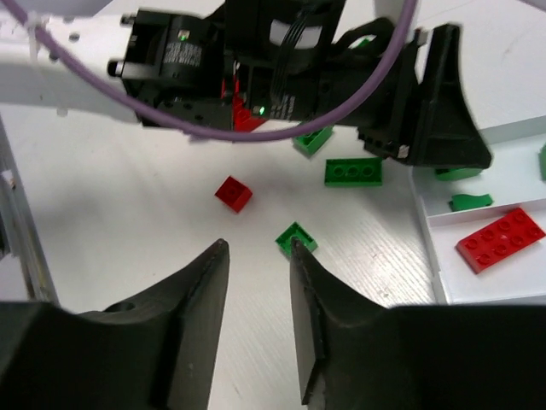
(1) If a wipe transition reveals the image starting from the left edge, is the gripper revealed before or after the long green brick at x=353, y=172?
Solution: before
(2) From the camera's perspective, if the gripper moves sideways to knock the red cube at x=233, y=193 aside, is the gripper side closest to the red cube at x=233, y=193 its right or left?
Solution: left
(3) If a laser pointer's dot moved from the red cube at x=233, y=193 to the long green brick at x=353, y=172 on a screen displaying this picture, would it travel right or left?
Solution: right
